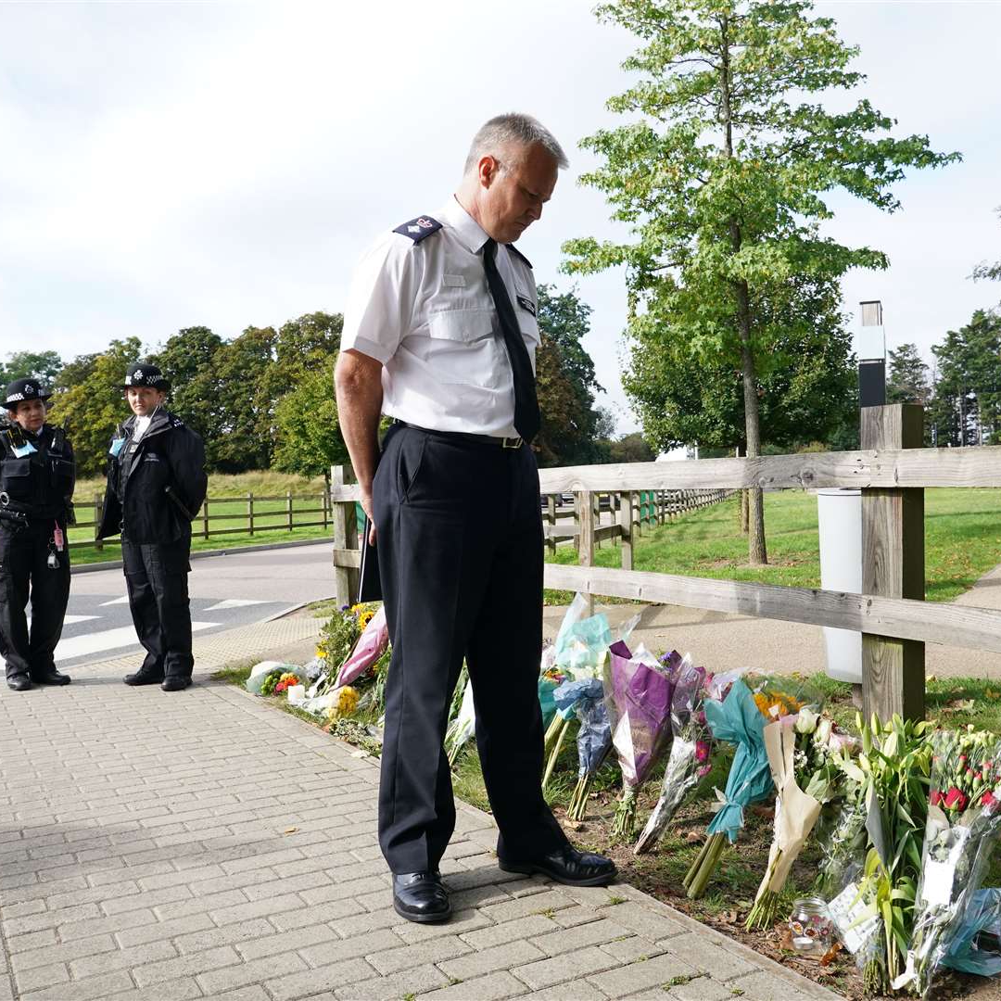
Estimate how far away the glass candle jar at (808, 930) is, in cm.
293.0
